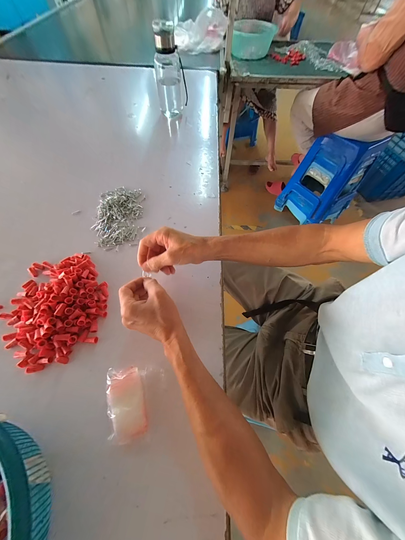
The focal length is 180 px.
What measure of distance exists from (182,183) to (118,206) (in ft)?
0.64

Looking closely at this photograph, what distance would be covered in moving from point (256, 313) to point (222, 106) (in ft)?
4.50

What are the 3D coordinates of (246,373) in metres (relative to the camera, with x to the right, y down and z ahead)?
(0.102, 0.239, 0.425)

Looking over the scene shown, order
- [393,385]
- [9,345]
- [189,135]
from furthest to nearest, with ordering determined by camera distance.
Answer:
[189,135]
[9,345]
[393,385]

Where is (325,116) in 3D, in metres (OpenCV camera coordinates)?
(0.681, -0.849, 1.016)

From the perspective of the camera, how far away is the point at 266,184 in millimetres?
1689

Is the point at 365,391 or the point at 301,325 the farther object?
the point at 301,325

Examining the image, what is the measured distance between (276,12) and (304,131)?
0.97m

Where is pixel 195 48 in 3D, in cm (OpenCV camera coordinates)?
(-4.1, -132.9, 109.8)

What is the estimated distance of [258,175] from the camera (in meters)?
1.72

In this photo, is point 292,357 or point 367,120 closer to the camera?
point 292,357

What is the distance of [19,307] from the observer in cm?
35.5

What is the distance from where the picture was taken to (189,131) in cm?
70.2

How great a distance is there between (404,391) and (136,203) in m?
0.59

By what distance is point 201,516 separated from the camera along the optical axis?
9.40 inches

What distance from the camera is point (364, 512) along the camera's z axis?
162 mm

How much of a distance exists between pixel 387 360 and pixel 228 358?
12.16 inches

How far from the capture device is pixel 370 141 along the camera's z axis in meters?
1.00

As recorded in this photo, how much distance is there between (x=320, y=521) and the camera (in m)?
0.17

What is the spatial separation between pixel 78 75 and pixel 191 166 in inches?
42.97

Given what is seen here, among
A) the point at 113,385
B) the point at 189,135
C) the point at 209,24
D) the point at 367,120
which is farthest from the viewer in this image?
the point at 209,24

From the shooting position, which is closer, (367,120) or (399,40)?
(399,40)

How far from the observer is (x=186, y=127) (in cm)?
71.9
